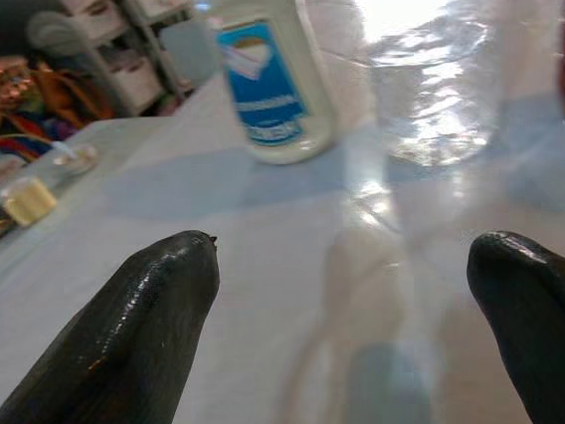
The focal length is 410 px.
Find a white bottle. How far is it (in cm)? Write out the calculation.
Position in the image: (274, 80)
Edge pixels: (227, 84), (315, 56)
Apparent span = √((315 − 227)² + (84 − 56)²) = 92 px
Physical span ≈ 4.9 cm
Depth = focal length × physical span ÷ apparent span = 410 × 4.9 ÷ 92 = 21.8 cm
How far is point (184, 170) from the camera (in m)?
0.29
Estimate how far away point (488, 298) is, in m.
0.09
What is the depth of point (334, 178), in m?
0.23
